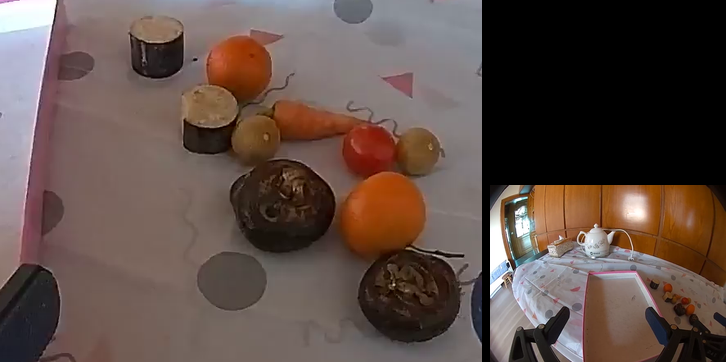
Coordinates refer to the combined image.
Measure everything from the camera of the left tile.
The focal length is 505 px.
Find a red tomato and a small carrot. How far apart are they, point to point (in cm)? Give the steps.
Red tomato: at (367, 150), depth ≈ 26.2 cm
Small carrot: at (317, 117), depth ≈ 28.6 cm
Offset in the image plane ≈ 3.0 cm
Depth offset = 28.6 - 26.2 = 2.4 cm
Total distance = sqrt(offset in the image plane^2 + depth offset^2) = sqrt(3.0^2 + 2.4^2) = 3.8 cm
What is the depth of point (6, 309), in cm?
8.4
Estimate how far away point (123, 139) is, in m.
0.276
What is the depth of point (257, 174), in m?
0.239
